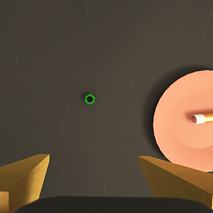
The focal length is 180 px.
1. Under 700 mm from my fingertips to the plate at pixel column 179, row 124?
yes
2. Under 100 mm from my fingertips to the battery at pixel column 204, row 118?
no
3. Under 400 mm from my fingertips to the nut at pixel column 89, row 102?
yes
